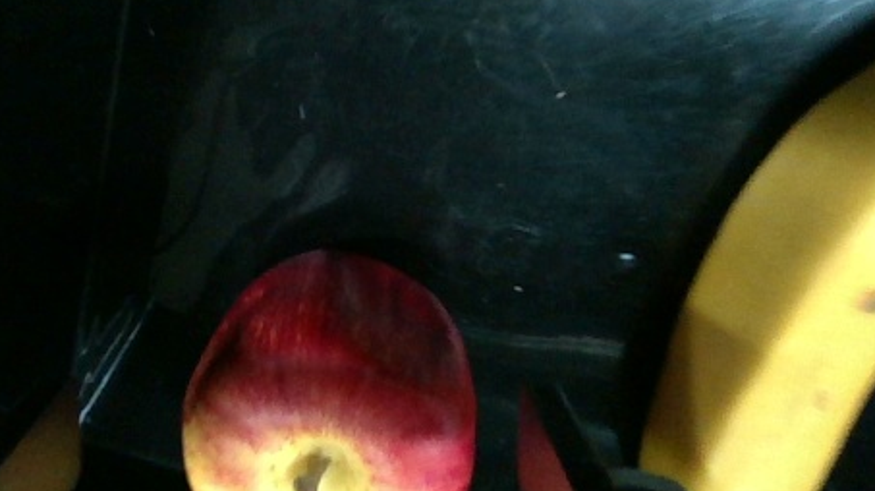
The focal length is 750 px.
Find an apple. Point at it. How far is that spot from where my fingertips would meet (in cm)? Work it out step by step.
Where the fingertips would meet: at (299, 421), depth ≈ 16.4 cm
Apple: at (325, 441), depth ≈ 15.6 cm
Ahead = object depth − fingertip depth = 15.6 − 16.4 = -0.8 cm
Right of the fingertips ≈ 0.6 cm
Down from the fingertips ≈ 0.1 cm
Straight-line distance = √(ahead² + right² + down²) = √((-0.8)² + 0.6² + 0.1²) = 1.0 cm
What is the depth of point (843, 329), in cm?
16.4
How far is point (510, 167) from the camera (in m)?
0.204
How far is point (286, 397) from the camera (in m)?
0.157
